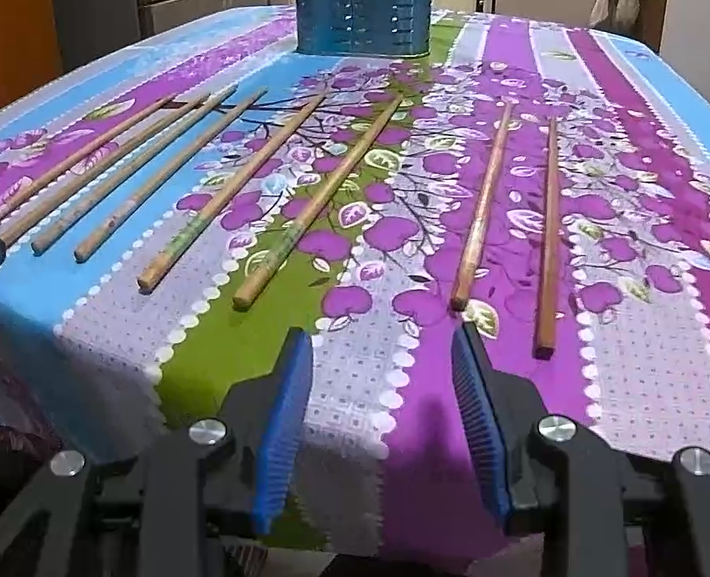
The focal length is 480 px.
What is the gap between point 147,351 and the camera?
0.16 m

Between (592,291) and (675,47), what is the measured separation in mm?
1583

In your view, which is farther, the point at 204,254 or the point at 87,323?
the point at 204,254

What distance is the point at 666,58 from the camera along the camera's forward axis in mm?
1201

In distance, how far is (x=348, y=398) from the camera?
0.15 m

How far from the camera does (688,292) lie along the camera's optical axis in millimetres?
175

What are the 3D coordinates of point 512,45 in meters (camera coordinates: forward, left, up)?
(0.510, -0.194, 0.296)

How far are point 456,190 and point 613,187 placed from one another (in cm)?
9.7

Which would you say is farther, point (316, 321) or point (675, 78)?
point (675, 78)

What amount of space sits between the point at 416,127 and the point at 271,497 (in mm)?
281

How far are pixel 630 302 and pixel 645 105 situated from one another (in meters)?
0.30

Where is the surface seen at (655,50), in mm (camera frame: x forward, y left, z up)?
(1207, -998, 762)

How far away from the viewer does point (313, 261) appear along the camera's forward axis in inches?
7.97

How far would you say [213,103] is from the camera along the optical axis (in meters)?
0.35

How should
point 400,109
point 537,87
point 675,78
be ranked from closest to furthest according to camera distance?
point 400,109, point 537,87, point 675,78

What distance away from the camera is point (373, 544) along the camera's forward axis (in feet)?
0.55

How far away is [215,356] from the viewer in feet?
0.54

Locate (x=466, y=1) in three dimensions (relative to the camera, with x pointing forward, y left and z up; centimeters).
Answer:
(266.4, -72.6, 186.7)

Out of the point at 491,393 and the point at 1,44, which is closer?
the point at 491,393

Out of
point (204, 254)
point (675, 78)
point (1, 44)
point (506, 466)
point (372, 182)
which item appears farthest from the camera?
point (1, 44)

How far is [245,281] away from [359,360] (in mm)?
58

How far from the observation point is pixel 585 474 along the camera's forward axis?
6.3 cm

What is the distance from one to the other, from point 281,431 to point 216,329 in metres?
0.10
